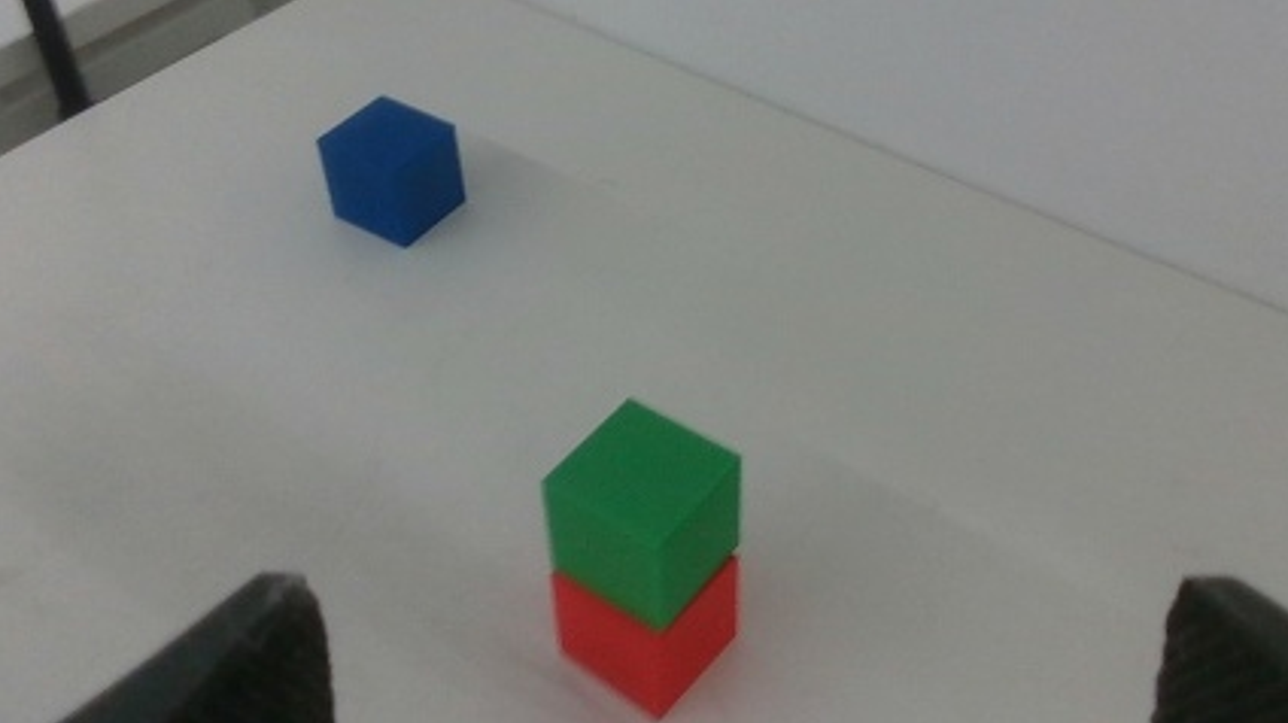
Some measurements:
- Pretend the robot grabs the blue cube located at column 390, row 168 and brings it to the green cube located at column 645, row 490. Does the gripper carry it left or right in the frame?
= right
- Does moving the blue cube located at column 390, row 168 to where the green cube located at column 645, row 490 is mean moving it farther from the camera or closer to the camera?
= closer
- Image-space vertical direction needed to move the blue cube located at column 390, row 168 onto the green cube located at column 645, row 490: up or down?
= down
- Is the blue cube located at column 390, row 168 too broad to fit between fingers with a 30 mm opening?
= yes
